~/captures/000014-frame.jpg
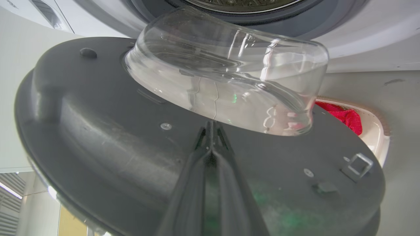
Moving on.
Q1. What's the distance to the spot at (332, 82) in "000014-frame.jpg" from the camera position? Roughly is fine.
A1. That's 21 inches.

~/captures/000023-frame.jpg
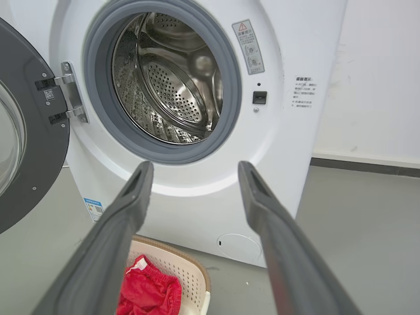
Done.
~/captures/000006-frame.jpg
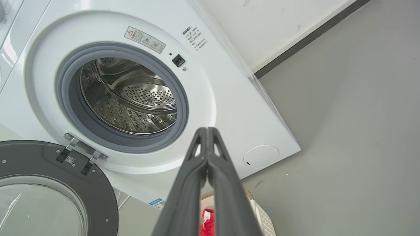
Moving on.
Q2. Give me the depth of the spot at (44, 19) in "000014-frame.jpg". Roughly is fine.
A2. 12 inches.

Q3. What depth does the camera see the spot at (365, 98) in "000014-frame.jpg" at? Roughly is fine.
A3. It's about 19 inches away.

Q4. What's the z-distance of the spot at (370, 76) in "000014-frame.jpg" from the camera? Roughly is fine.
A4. I'd say 18 inches.

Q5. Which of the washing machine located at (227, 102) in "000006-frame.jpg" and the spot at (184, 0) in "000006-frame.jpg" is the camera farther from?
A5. It's the washing machine located at (227, 102) in "000006-frame.jpg".

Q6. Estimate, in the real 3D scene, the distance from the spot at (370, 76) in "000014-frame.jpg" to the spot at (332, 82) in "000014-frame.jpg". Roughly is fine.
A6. That's roughly 4 inches.

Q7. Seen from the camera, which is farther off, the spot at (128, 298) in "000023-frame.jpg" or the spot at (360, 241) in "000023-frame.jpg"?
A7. Looks like the spot at (360, 241) in "000023-frame.jpg".

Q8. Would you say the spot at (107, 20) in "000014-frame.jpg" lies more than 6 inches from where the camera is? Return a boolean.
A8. true

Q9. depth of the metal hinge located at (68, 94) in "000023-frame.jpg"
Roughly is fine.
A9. It's roughly 18 inches from the lens.

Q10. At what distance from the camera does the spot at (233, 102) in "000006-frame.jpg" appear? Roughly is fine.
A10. Close to 19 inches.

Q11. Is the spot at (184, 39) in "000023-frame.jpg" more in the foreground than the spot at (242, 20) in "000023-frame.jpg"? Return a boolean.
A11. false

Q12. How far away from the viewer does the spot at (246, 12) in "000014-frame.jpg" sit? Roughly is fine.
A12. Maybe 16 inches.

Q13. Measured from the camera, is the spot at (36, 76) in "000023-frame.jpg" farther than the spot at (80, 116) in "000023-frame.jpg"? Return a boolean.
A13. false

